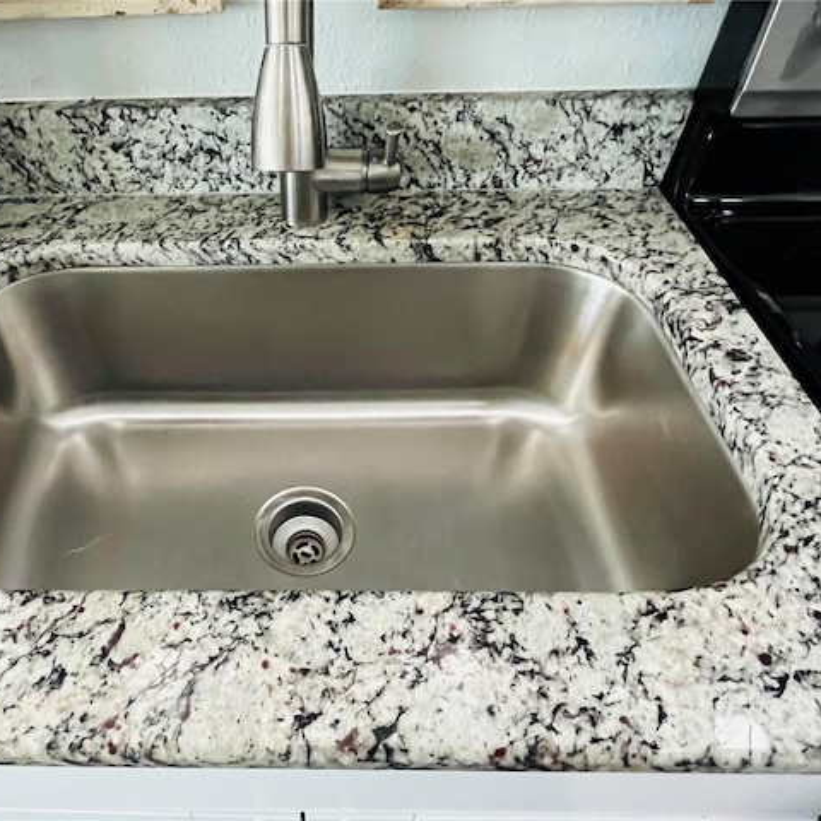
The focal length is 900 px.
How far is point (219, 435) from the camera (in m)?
1.031
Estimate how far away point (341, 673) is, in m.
0.601
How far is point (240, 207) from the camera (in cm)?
99.4
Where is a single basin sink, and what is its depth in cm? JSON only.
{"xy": [310, 442], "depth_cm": 102.3}
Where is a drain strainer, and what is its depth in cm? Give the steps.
Position in the image: (305, 531)
Opposite edges: (255, 532), (353, 531)
Apparent size = sqrt((353 - 255)**2 + (532 - 531)**2) = 98 px
Actual size ~ 10.3 cm
Depth = focal length * actual size / apparent size = 900 * 10.3 / 98 = 94.6 cm
